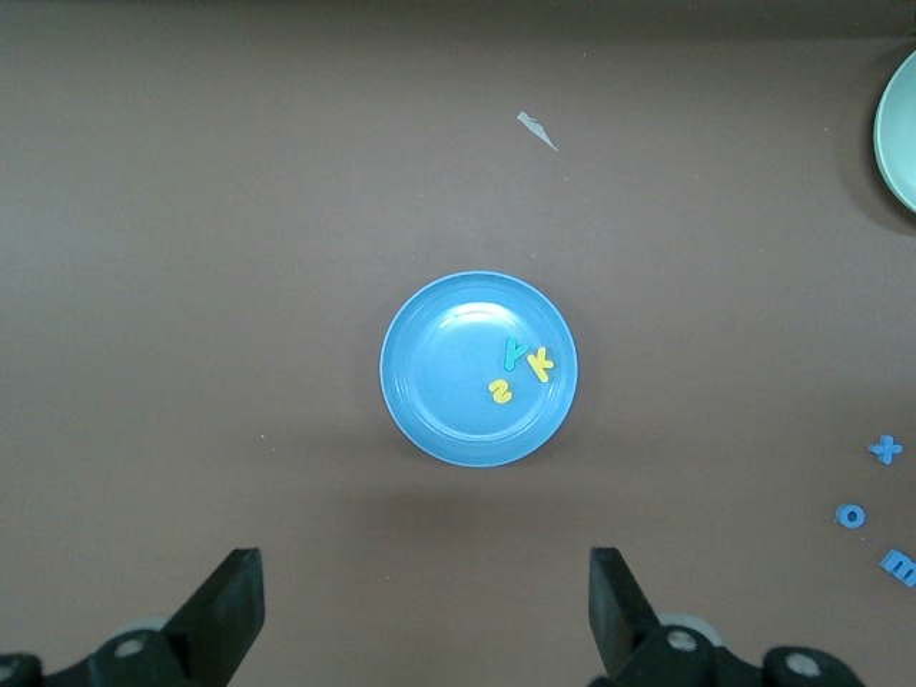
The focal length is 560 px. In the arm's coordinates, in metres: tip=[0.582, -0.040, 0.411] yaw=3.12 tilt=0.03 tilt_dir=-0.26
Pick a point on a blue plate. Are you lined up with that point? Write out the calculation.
Blue plate: at (478, 368)
Where the gripper would land: (465, 377)
Gap right in the image ~ 0.014 m
Gap up in the image ~ 0.009 m
Image right, in the arm's axes = (cos(yaw), sin(yaw)) = (cos(3.12), sin(3.12)) = (-1.000, 0.022)
Image up, in the arm's axes = (-sin(yaw), cos(yaw)) = (-0.022, -1.000)
Move = gap right * image right + gap up * image up = 0.014 * (-1.000, 0.022) + 0.009 * (-0.022, -1.000) = (-0.014, -0.009) m
Target = tip + move = (0.582, -0.040) + (-0.014, -0.009) = (0.568, -0.049) m
Distance to move = sqrt((-0.014)**2 + (-0.009)**2) = 0.017 m
Lined up (within 0.02 m)? 0.017 < 0.02, so yes
